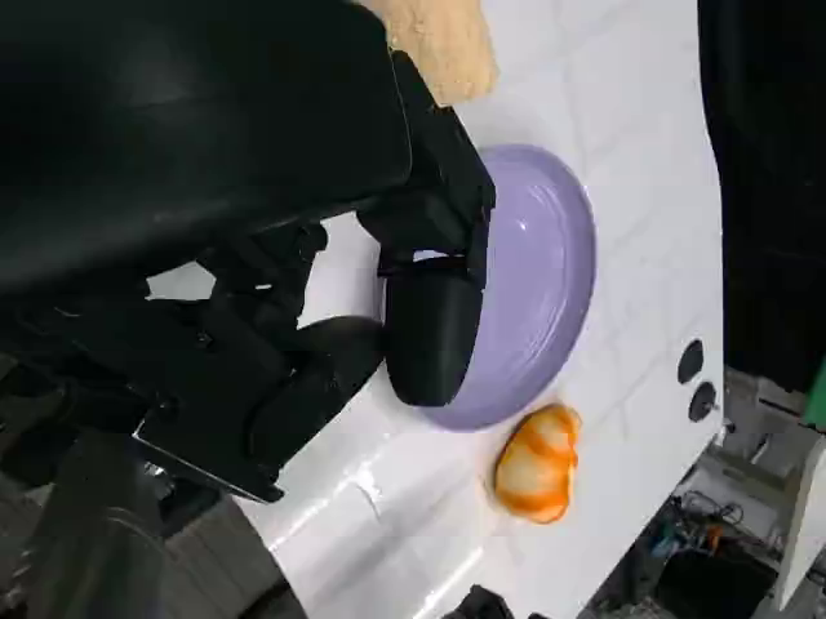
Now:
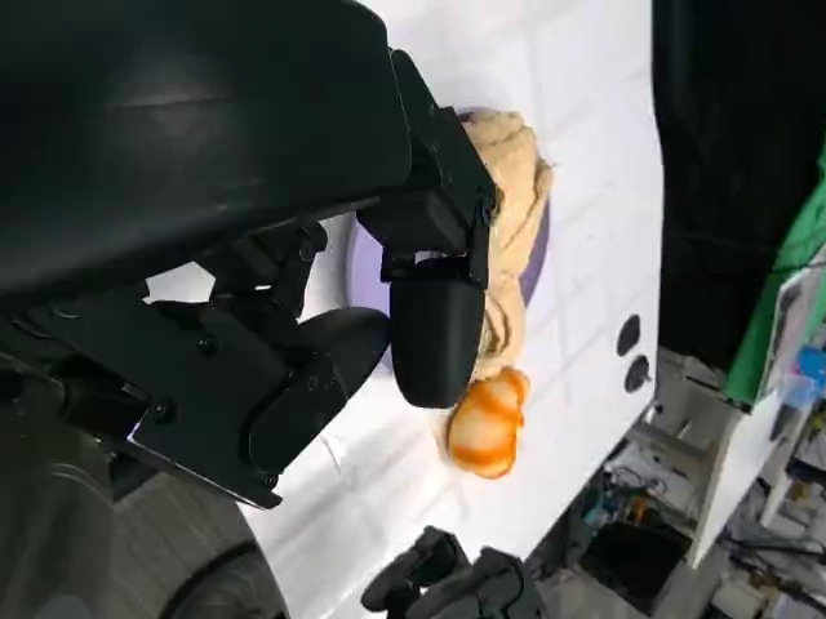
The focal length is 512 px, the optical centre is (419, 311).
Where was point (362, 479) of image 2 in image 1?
[404, 528]
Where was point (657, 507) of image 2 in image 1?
[735, 535]
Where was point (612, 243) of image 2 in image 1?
[666, 266]
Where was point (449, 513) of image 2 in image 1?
[500, 560]
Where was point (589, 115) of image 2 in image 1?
[633, 135]
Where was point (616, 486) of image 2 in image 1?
[686, 512]
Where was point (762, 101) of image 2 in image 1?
out of view
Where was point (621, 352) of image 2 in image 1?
[683, 380]
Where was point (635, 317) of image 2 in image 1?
[697, 342]
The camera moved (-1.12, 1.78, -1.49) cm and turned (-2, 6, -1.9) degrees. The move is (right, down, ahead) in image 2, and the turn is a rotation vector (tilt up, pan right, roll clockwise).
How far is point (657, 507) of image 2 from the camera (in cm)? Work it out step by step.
In image 1: (735, 535)
Lens distortion: small
Without the rotation = (735, 535) rotated by (2, -6, 1.9) degrees = (655, 511)
Parallax in y = 511 - 507 = 4 px, too small to triangulate
Depth by eye: about 203.0 cm
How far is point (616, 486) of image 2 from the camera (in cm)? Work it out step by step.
In image 1: (686, 512)
Lens distortion: small
Without the rotation = (686, 512) rotated by (2, -6, 1.9) degrees = (612, 490)
Parallax in x = 612 - 616 = -4 px, too small to triangulate
Depth by eye: about 197.4 cm
